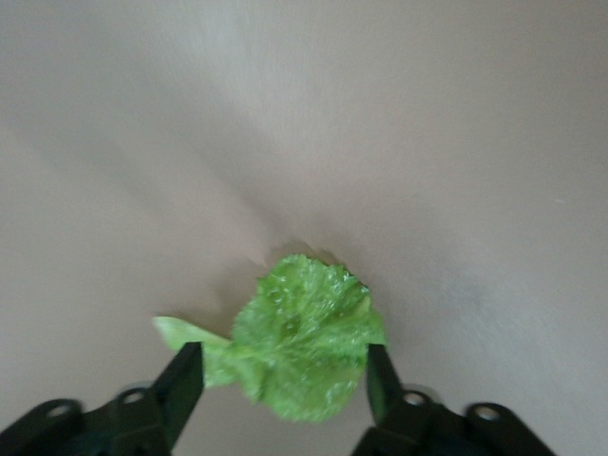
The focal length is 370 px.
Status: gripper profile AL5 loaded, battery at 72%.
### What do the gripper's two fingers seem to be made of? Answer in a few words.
Probably plastic

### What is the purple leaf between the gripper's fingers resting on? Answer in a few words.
The leaf is green, not purple; it's on a plain pale surface.

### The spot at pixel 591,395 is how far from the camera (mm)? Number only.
281

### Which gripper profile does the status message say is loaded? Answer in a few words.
AL5

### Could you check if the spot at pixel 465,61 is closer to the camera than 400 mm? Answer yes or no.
yes

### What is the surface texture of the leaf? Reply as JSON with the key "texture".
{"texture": "crinkled and shiny"}

